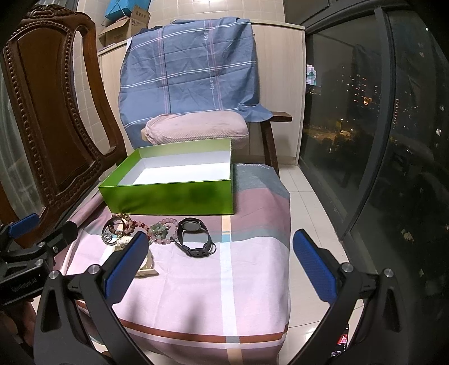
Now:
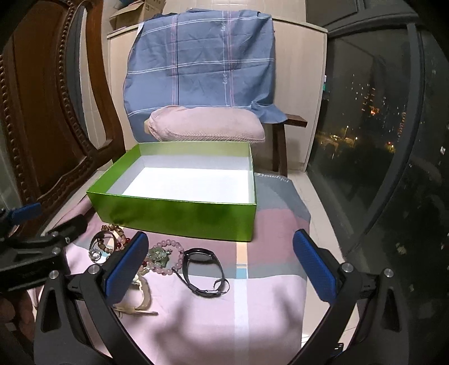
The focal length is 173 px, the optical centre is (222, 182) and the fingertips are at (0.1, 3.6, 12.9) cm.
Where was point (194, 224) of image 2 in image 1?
[188, 204]
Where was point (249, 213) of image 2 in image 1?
[226, 187]
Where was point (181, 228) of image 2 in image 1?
[177, 209]
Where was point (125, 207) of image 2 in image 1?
[131, 198]
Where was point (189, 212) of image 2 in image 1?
[183, 195]
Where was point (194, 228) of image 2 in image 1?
[187, 207]
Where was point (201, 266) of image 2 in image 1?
[194, 235]
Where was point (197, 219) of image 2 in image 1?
[190, 199]
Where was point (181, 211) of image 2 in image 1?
[177, 194]
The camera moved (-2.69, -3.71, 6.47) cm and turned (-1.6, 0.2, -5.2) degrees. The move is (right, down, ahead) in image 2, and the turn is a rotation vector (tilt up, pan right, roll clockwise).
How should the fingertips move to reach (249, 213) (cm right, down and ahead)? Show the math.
Same point in image 1: (226, 187)
Lens distortion: small
With the camera's turn undone = (226, 187) rotated by (1.6, -0.2, 5.2) degrees = (225, 182)
Disparity in y = 182 - 213 = -31 px
Pixels from centre = 182 - 182 = 0 px
Depth = (focal length · move down - pixels from centre · move ahead) / disparity = (173 · (-3.71) - 0 · 6.47) / (-31) = (-641.83 - 0) / (-31) = -641.83 / (-31) = 20.7 cm
Right of the camera = (x - centre x) · depth / focal length = (249 - 222) · 20.7 / 173 = 3.2 cm
Down from the camera = (y - centre y) · depth / focal length = (213 - 182) · 20.7 / 173 = 3.7 cm
Offset = (right, down, depth) - fingertips = (3.2, 3.7, 20.7) - (0.1, 3.6, 12.9) = (3.1, 0.1, 7.8) cm
If I closed now, would that point be between the fingertips? no
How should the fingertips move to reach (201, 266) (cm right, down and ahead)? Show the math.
Same point in image 1: (194, 235)
Lens distortion: too large to triangulate
Depth by eye ≈ 21.0 cm
Right of the camera ≈ -2.7 cm
Down from the camera ≈ 11.1 cm
Offset = (right, down, depth) - fingertips = (-2.7, 11.1, 21.0) - (0.1, 3.6, 12.9) = (-2.8, 7.5, 8.1) cm
If I closed now, would that point be between the fingertips? no
